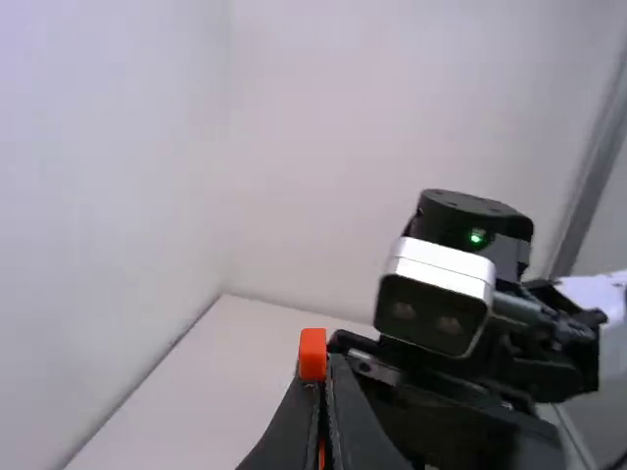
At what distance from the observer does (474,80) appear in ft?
2.480

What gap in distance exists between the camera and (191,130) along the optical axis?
0.747 m

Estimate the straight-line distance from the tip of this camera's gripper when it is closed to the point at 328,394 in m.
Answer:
0.022

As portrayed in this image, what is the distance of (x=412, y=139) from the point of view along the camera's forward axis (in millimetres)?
817

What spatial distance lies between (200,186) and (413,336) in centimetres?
74.2

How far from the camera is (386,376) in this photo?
0.597 ft

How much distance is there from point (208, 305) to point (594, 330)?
859mm

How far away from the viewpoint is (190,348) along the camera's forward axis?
2.650ft

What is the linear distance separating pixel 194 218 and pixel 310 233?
0.274 meters

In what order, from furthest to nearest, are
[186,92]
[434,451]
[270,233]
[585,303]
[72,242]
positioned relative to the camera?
[270,233]
[186,92]
[72,242]
[585,303]
[434,451]

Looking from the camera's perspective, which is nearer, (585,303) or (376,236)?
(585,303)

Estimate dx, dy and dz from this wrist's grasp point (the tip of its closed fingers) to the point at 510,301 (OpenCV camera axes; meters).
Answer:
(0.075, -0.010, 0.057)

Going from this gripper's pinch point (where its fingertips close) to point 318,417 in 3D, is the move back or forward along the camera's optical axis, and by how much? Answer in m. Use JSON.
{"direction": "back", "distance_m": 0.022}

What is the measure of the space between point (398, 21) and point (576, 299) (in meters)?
0.677

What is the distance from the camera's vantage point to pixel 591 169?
2.453 feet

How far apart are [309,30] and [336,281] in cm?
57.2

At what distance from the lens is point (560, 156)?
0.766m

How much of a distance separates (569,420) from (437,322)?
29.72 inches

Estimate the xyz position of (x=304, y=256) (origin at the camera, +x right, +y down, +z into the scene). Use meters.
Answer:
(-0.045, 0.043, 0.961)

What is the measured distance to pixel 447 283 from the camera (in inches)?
5.46

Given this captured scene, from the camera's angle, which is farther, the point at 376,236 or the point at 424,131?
the point at 376,236

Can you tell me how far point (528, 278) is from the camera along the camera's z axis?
0.848 m

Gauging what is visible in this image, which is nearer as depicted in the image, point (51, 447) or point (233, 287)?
point (51, 447)

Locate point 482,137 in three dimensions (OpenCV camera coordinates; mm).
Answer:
(331, -209, 786)

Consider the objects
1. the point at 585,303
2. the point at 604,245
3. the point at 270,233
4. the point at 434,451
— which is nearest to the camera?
the point at 434,451

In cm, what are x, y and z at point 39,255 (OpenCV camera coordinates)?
(-34.1, 2.0, 45.7)

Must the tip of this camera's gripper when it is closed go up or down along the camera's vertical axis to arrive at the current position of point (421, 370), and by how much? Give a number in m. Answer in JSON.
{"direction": "down", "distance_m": 0.029}
